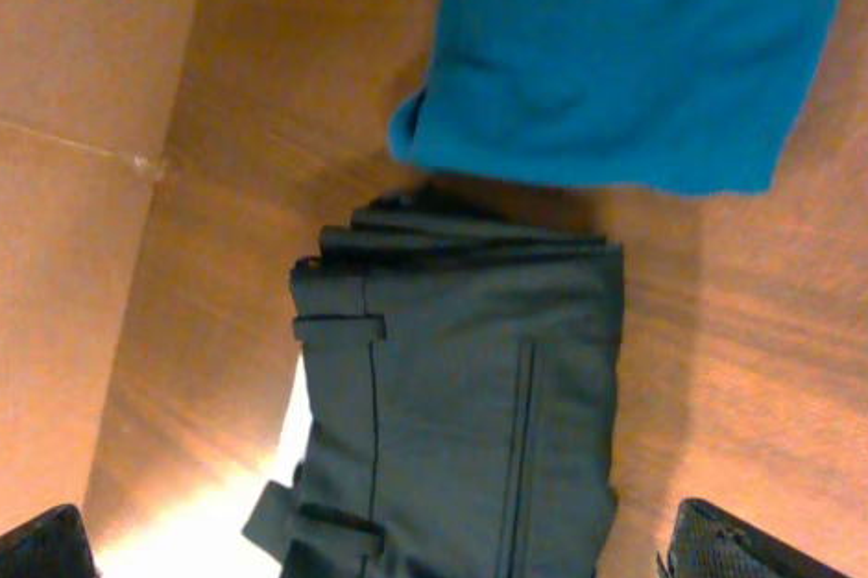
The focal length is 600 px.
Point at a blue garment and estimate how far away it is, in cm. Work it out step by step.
Pixel: (625, 82)
Edges: (414, 93), (806, 93)
Span in pixels = 806 - 414 = 392 px
Real span ≈ 18.8 cm
Depth = focal length · real span / span in pixels = 600 · 18.8 / 392 = 28.8 cm
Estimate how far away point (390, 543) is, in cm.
32.9
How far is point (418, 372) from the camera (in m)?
0.314
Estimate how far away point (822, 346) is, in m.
0.272
